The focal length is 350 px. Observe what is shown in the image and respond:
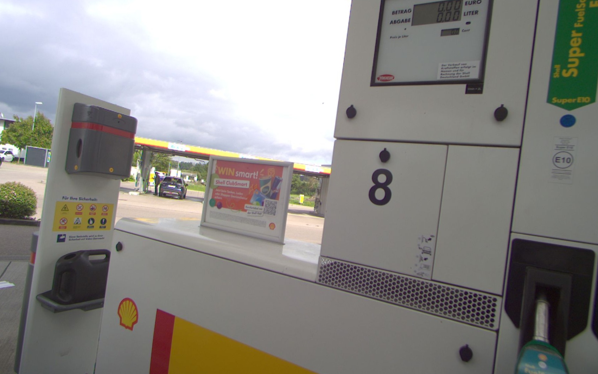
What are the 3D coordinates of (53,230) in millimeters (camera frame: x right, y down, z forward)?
(-5459, 944, 7562)

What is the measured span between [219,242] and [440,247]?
1328cm

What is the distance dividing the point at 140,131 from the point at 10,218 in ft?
27.1

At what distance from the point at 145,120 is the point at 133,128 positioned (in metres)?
0.09

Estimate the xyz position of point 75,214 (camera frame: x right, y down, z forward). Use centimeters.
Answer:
(-777, 90, 1184)

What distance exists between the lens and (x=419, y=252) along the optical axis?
10818 millimetres

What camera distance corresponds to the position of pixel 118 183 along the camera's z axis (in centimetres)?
207

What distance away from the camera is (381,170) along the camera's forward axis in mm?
26343

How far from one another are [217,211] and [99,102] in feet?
59.1

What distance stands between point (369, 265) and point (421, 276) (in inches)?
50.6

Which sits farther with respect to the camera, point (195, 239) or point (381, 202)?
point (381, 202)

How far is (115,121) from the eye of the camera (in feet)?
6.41

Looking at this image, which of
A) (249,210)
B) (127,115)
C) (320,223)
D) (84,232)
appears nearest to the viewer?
(127,115)

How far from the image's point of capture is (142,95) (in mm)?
2054

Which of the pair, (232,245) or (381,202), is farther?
(381,202)

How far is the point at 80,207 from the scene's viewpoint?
1349cm

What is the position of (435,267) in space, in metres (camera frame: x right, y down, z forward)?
(4.07, 2.32, 10.45)

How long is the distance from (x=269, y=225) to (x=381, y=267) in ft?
27.7

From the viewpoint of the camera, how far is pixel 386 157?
3266 cm

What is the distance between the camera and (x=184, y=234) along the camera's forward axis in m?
10.9

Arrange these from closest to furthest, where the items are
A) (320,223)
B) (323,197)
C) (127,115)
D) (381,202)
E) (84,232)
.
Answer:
(127,115), (84,232), (320,223), (381,202), (323,197)

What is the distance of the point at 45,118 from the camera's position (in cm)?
4801

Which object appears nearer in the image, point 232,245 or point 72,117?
point 72,117
